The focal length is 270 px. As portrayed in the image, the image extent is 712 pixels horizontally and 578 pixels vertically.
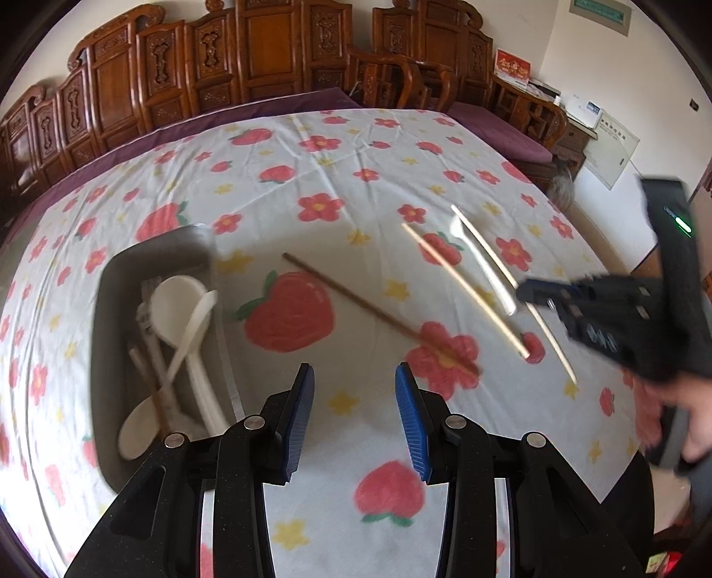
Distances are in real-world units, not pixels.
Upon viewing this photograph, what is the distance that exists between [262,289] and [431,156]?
0.361 m

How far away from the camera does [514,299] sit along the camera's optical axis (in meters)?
0.257

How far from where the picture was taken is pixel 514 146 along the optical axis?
0.759 meters

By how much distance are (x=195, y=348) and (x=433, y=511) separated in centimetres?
21.7

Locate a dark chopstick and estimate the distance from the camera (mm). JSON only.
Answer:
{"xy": [378, 311], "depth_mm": 235}

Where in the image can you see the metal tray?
(107, 311)

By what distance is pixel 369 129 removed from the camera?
17.49 inches

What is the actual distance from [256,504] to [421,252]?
0.266 metres

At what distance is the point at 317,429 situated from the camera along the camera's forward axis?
0.178 meters

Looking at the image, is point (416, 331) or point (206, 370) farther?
point (416, 331)

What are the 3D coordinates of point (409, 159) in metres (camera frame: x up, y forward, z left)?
(0.227, 0.387, -0.086)

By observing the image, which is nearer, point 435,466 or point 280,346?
point 435,466

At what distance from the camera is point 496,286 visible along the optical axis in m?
0.254

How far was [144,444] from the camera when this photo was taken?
12.7 cm

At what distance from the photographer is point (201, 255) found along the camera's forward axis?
0.226 metres

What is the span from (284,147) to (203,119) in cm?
70.7

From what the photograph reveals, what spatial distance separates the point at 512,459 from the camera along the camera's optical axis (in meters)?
0.063

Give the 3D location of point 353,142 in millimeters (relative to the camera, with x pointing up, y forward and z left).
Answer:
(270, 406, 3)

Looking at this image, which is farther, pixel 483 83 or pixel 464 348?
pixel 483 83
